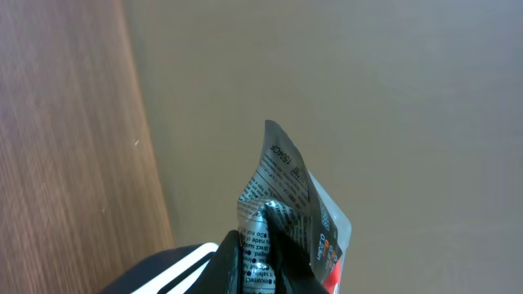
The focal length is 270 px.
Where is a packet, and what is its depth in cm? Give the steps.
Location: (286, 203)
Edges: (237, 207), (336, 206)
Size in the image = √((336 − 237)² + (207 − 206)²) = 99 px
Actual size ≈ 3.6 cm
Depth = focal length × actual size / size in the image = 270 × 3.6 / 99 = 9.8 cm
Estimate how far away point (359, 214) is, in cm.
32.5
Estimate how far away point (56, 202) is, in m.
0.206
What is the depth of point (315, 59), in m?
0.330
